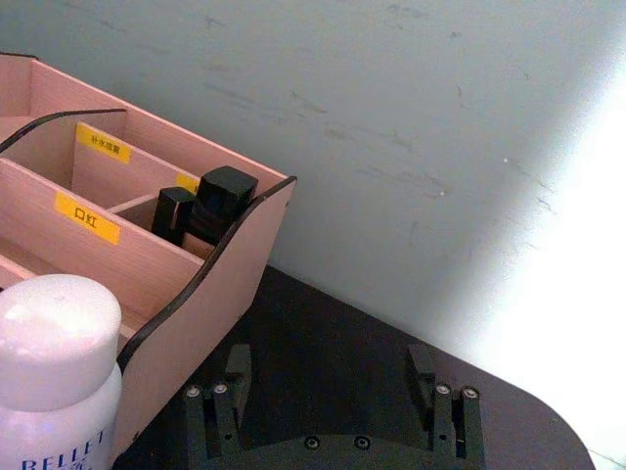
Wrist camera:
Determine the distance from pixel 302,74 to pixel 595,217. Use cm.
~30.6 cm
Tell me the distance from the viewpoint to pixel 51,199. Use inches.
~9.6 in
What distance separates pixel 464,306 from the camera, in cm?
~41.5 cm
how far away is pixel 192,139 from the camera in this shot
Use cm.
~32.7 cm
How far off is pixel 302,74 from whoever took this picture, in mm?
~379 mm
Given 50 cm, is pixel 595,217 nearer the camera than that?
Yes
